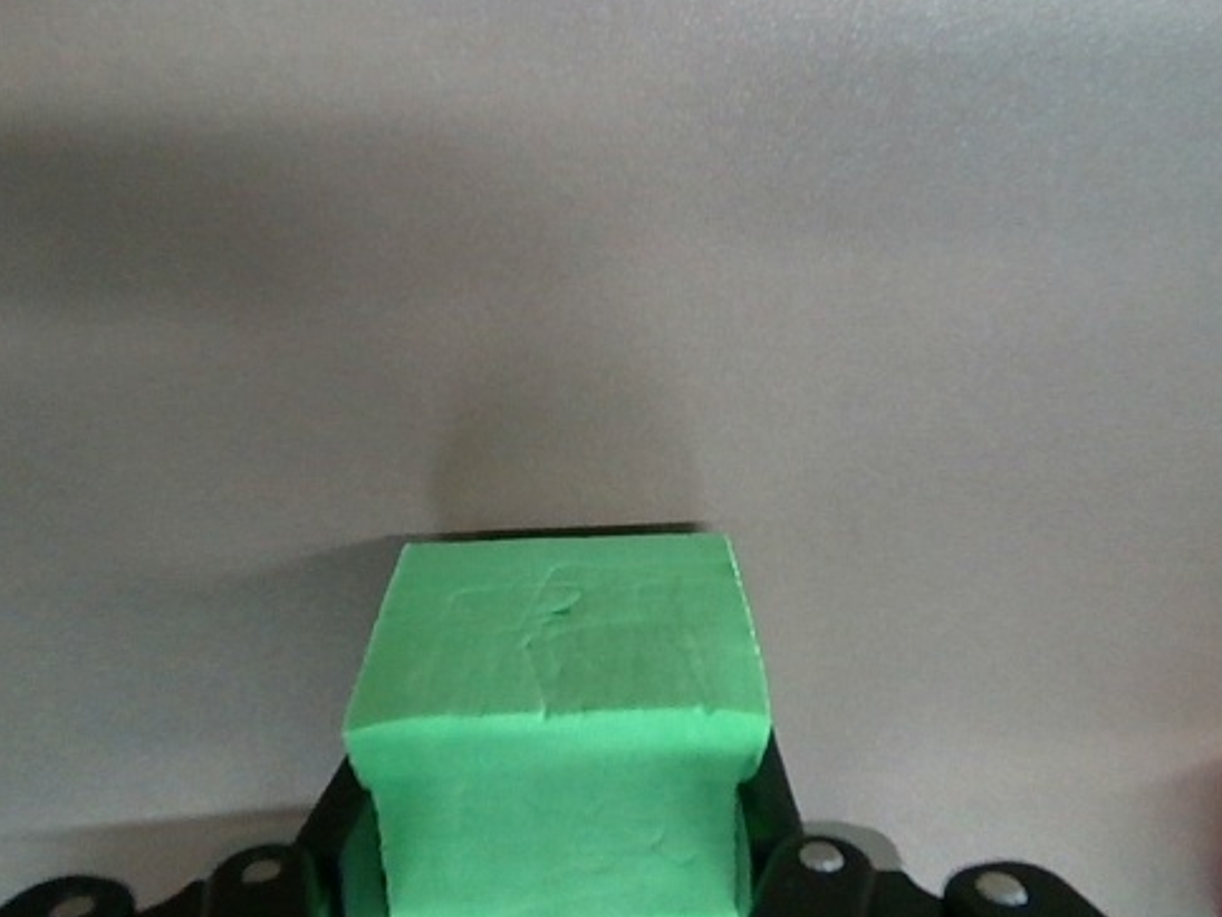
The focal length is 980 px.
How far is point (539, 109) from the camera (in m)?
0.16
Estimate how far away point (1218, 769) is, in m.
0.22
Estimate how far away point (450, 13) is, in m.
0.16
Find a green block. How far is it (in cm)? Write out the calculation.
Position in the image: (559, 723)
Edge pixels: (359, 775), (751, 775)
Size in pixels = 751 − 359 = 392 px
True size ≈ 5.4 cm
Depth = focal length × true size / size in pixels = 980 × 5.4 / 392 = 13.5 cm
